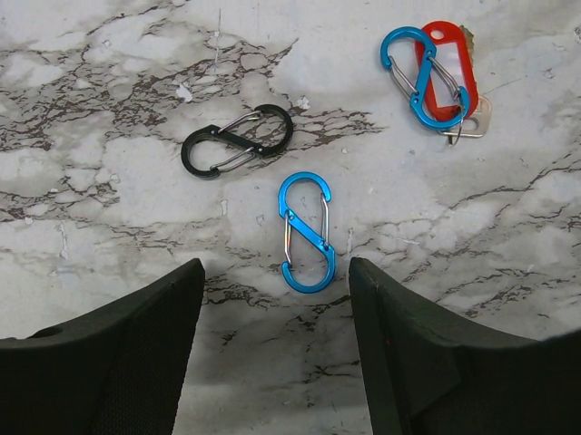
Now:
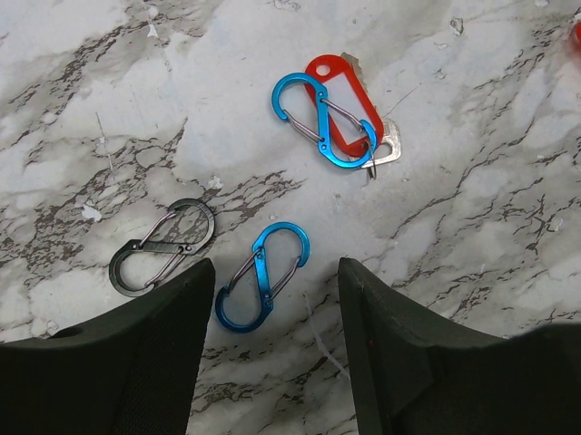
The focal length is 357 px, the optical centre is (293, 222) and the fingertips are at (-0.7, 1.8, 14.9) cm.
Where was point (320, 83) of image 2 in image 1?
[432, 43]
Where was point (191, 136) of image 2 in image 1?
[295, 55]
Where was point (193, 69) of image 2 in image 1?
out of view
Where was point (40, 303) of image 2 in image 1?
[112, 155]
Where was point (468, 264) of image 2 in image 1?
[517, 259]
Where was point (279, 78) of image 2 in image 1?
[395, 27]
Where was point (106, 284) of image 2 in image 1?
[174, 158]
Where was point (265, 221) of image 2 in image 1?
[336, 152]
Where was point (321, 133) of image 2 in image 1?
[418, 87]
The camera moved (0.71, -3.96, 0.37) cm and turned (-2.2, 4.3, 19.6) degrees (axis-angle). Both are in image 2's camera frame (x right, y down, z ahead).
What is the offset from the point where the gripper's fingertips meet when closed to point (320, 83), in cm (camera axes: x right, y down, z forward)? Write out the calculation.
Same point in image 1: (432, 43)
Lens distortion: small
Corrected for the turn = (432, 43) rotated by (2.2, -4.3, -19.6) degrees = (335, -3)
Parallax in y = -3 − 83 = -86 px
Pixels from centre = -3 − 222 = -225 px
Depth = (focal length × move down − pixels from centre × move ahead) / parallax = (357 × (-3.96) − (-225) × 0.37) / (-86) = (-1413.72 − (-83.25)) / (-86) = -1330.47 / (-86) = 15.5 cm
Right of the camera = (x − centre x) × depth / focal length = (320 − 293) × 15.5 / 357 = 1.2 cm
Down from the camera = (y − centre y) × depth / focal length = (83 − 222) × 15.5 / 357 = -6.0 cm
From the fingertips = (right, down, depth) − fingertips = (1.2, -6.0, 15.5) − (-0.7, 1.8, 14.9) = (1.9, -7.8, 0.6) cm
Between the fingers? no
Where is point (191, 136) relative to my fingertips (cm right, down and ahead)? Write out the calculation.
Same point in image 1: (295, 55)
Lens distortion: small
Corrected for the turn = (295, 55) rotated by (2.2, -4.3, -19.6) degrees = (208, 51)
Parallax in y = 51 − 136 = -85 px
Pixels from centre = 51 − 222 = -171 px
Depth = (focal length × move down − pixels from centre × move ahead) / parallax = (357 × (-3.96) − (-171) × 0.37) / (-85) = (-1413.72 − (-63.27)) / (-85) = -1350.45 / (-85) = 15.9 cm
Right of the camera = (x − centre x) × depth / focal length = (191 − 293) × 15.9 / 357 = -4.5 cm
Down from the camera = (y − centre y) × depth / focal length = (136 − 222) × 15.9 / 357 = -3.8 cm
From the fingertips = (right, down, depth) − fingertips = (-4.5, -3.8, 15.9) − (-0.7, 1.8, 14.9) = (-3.8, -5.6, 1.0) cm
Between the fingers? no
